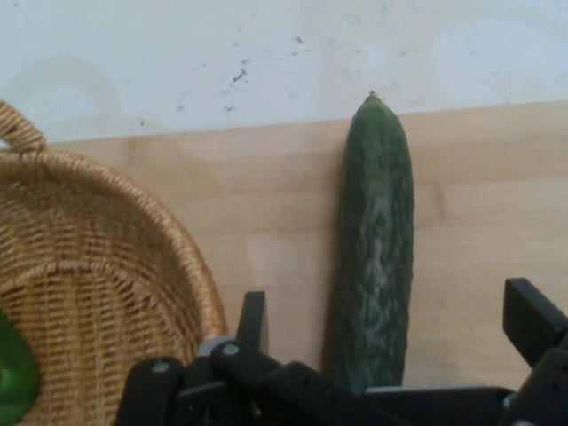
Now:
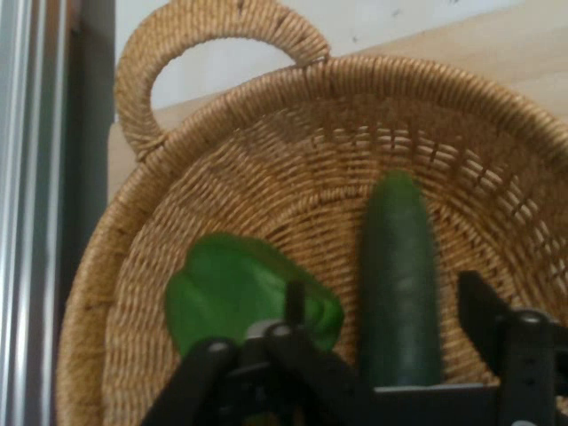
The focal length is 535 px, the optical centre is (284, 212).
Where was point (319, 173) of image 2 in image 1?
[60, 243]
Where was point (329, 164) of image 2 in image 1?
[70, 237]
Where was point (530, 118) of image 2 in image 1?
[169, 240]
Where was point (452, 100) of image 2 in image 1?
[132, 209]
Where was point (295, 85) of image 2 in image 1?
[15, 166]
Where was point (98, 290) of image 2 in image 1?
out of view
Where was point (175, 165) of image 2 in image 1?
out of view
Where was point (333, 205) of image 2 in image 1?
[65, 276]
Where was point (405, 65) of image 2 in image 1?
[95, 171]
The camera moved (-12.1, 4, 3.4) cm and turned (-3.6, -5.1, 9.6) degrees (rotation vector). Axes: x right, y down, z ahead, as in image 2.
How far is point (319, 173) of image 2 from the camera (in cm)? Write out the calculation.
Same point in image 1: (60, 243)
Lens distortion: small
Without the rotation = (60, 243) rotated by (3.6, 5.1, -9.6) degrees = (120, 241)
Shift in x = 120 - 319 = -199 px
Pixels from centre = 120 - 284 = -164 px
Depth = (focal length * move right - pixels from centre * move ahead) / shift = (535 * (-12.1) - (-164) * 3.4) / (-199) = (-6473.5 - (-557.6)) / (-199) = -5915.9 / (-199) = 29.7 cm
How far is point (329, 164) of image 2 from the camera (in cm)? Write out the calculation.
Same point in image 1: (70, 237)
Lens distortion: small
Without the rotation = (70, 237) rotated by (3.6, 5.1, -9.6) degrees = (128, 234)
Shift in x = 128 - 329 = -201 px
Pixels from centre = 128 - 284 = -156 px
Depth = (focal length * move right - pixels from centre * move ahead) / shift = (535 * (-12.1) - (-156) * 3.4) / (-201) = (-6473.5 - (-530.4)) / (-201) = -5943.1 / (-201) = 29.6 cm
